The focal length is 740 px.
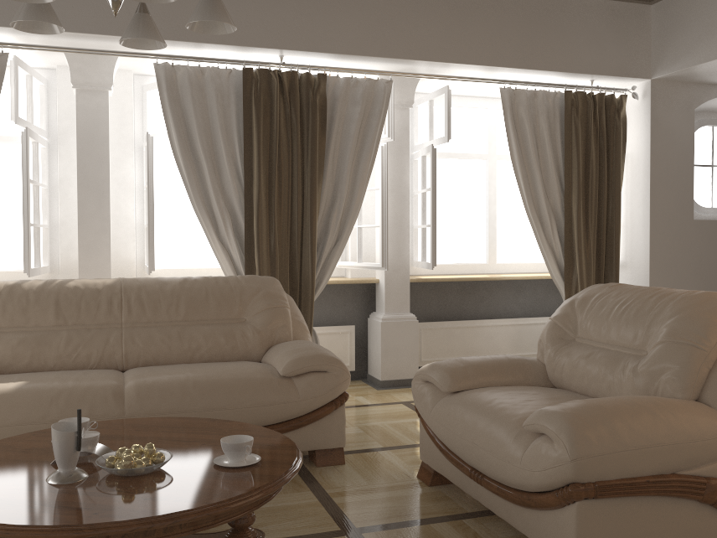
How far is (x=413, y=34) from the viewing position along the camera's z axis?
4944 mm

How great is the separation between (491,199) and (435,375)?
3326 millimetres

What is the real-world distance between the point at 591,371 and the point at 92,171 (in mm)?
3441

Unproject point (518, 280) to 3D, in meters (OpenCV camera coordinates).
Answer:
(1.35, 0.10, 6.27)

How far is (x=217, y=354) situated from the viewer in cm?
394

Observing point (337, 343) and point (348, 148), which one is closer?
point (348, 148)

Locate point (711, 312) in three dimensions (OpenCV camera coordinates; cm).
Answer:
(127, 16, 264)

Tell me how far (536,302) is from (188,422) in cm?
408

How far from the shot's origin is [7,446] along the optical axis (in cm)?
260

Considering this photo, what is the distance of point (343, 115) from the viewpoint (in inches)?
198

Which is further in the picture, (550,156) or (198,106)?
(550,156)

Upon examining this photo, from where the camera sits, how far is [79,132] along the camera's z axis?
483 cm

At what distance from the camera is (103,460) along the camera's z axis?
91.4 inches

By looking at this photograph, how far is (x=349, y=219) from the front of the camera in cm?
504

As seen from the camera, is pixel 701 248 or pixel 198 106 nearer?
pixel 198 106

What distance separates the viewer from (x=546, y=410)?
2446 millimetres

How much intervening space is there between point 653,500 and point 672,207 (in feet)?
12.5

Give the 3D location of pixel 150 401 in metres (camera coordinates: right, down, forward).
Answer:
(-0.93, 0.59, 3.34)

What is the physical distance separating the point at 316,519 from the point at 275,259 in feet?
7.01

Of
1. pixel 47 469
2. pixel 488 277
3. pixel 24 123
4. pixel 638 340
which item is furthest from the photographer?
pixel 488 277

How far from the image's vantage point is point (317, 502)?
313 centimetres

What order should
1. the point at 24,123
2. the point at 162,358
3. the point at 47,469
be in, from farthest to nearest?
1. the point at 24,123
2. the point at 162,358
3. the point at 47,469

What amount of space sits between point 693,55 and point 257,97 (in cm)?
303
